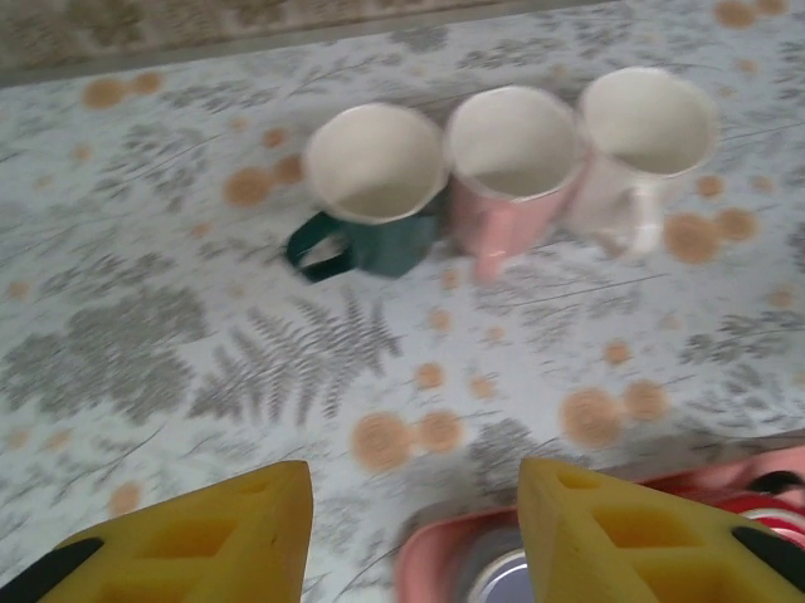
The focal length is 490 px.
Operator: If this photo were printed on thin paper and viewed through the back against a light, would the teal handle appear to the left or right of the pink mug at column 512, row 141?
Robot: Right
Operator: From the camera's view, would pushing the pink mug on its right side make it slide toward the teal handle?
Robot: Yes
